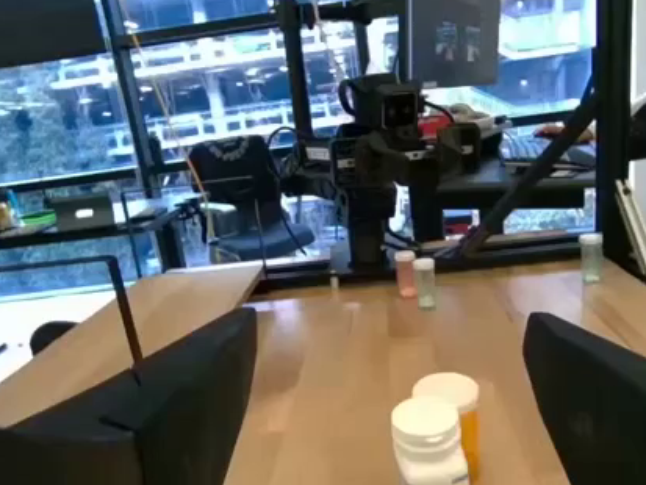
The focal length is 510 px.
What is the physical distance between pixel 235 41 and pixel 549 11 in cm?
183.8

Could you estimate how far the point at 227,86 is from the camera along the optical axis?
3.17m

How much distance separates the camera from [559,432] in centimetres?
9.0

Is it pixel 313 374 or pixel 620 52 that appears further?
pixel 620 52

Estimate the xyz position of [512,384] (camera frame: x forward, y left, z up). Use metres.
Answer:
(0.446, -0.171, -0.128)

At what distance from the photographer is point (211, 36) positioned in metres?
3.09

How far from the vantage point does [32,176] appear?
339.5 cm

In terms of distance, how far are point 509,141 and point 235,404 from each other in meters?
1.32

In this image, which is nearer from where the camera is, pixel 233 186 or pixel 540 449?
pixel 540 449

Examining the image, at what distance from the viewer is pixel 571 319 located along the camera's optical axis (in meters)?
0.55

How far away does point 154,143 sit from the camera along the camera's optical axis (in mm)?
3325

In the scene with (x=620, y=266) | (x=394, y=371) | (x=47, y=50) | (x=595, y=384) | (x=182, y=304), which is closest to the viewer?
(x=595, y=384)

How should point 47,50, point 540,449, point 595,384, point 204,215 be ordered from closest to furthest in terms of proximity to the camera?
point 595,384, point 540,449, point 204,215, point 47,50

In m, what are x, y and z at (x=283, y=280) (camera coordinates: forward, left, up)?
(0.791, 0.060, -0.060)

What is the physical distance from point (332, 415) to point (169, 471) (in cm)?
39.8

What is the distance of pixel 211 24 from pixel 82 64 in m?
0.86

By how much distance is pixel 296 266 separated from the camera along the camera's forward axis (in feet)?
2.75

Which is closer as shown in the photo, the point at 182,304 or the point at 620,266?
the point at 182,304

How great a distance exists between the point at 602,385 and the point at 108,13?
354.0 centimetres

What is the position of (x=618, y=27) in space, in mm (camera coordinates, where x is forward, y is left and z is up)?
(652, -393, 286)

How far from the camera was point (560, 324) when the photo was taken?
0.301ft

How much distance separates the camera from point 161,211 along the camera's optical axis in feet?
7.44

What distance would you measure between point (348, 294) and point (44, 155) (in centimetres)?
327.6
